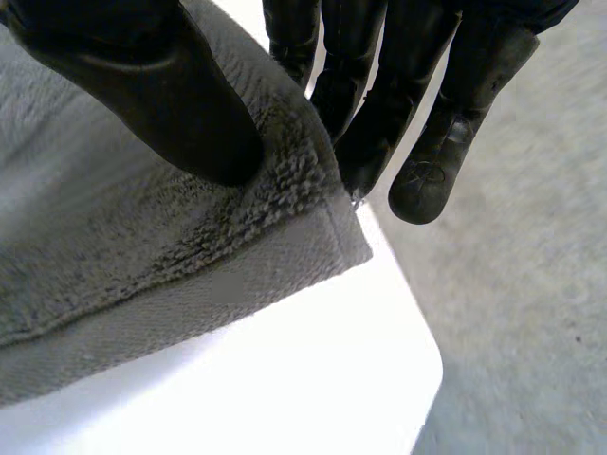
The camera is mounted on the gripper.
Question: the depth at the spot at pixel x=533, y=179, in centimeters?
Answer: Roughly 53.3 cm.

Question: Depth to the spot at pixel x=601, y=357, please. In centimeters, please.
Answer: Depth: 53.7 cm.

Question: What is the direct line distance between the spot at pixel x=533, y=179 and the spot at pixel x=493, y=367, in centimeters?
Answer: Looks like 32.1 cm.

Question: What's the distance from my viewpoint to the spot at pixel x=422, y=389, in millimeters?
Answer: The camera is 600 mm from the spot at pixel x=422, y=389.

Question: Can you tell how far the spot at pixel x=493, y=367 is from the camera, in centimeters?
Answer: Roughly 62.8 cm from the viewpoint.

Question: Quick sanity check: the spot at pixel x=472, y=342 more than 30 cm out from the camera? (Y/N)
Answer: Y

